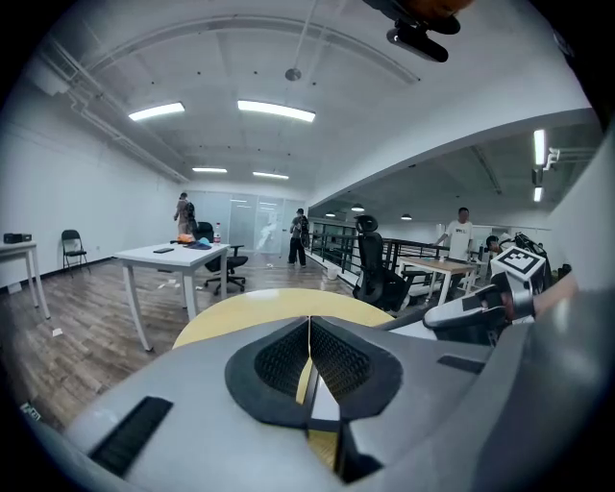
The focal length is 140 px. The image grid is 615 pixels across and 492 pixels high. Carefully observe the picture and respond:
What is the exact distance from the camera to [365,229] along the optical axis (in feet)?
4.20

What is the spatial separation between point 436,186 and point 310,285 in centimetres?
588.9

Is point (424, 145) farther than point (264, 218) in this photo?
No

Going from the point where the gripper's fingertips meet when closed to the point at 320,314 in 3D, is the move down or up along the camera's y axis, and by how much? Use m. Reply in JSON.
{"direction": "down", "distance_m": 0.168}

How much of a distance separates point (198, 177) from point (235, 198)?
6.082 ft

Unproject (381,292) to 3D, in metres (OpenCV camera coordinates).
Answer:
(0.627, 0.400, 1.143)

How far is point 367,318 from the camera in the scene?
1.394ft

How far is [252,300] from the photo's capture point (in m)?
0.48

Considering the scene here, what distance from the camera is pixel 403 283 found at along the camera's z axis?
43.95 inches

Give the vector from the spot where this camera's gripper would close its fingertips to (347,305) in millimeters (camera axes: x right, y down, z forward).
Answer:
(136, 169, 405)

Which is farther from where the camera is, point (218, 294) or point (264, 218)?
point (264, 218)

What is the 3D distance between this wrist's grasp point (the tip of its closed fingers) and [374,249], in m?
1.23

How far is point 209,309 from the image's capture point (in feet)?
1.21

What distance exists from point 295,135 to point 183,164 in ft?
15.53

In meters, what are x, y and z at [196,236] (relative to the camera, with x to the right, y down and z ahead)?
(-1.695, -0.140, 1.877)

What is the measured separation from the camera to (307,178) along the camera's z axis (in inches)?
236.96

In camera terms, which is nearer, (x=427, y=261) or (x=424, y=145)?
(x=424, y=145)

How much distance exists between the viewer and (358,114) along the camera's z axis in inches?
97.16

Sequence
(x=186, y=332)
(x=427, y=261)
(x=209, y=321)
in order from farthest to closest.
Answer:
(x=427, y=261) → (x=209, y=321) → (x=186, y=332)

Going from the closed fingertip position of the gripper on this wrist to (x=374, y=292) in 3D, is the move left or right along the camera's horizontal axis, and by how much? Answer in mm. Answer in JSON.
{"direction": "right", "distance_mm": 571}

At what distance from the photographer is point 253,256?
4988mm

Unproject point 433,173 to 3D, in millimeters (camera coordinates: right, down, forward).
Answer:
(4378, -2555, 3857)

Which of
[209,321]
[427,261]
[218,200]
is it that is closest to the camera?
[209,321]

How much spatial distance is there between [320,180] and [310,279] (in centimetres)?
378.5

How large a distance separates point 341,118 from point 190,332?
4.13 m

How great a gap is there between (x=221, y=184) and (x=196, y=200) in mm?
1198

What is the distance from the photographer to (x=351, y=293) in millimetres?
2482
